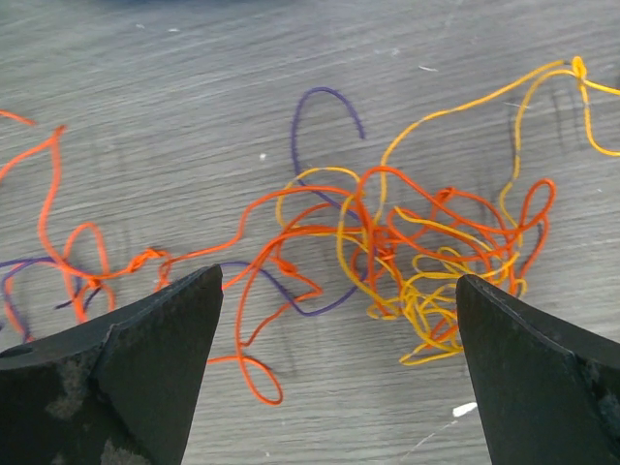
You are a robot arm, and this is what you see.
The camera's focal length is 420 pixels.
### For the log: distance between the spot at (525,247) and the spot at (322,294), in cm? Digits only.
10.2

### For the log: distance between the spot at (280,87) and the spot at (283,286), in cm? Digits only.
10.5

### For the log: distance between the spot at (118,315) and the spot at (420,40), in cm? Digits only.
18.6

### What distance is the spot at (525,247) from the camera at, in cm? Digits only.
19.1

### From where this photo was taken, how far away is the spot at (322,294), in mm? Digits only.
217

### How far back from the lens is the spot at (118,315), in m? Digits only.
0.103

